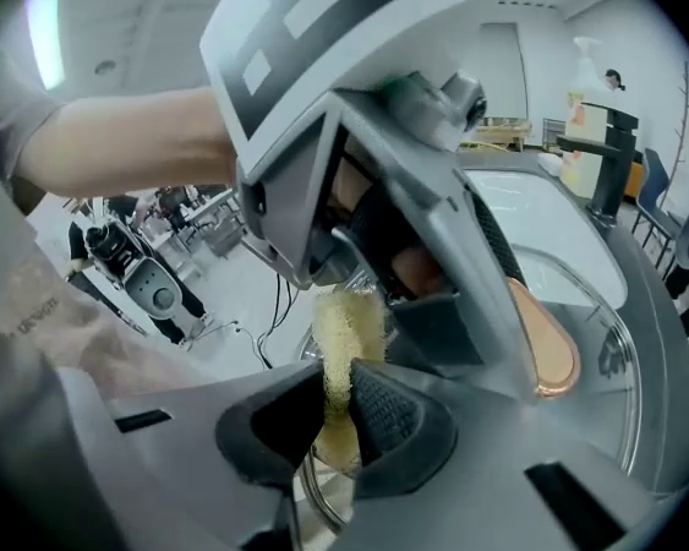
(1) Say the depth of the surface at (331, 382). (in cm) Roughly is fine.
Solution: 8 cm
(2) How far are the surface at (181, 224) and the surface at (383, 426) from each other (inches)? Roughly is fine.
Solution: 151 in
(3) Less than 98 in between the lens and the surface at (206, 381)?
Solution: yes
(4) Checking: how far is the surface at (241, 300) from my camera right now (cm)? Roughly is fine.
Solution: 171 cm
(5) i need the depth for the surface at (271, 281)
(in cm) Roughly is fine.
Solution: 182 cm
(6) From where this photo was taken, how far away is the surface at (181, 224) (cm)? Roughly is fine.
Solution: 250 cm
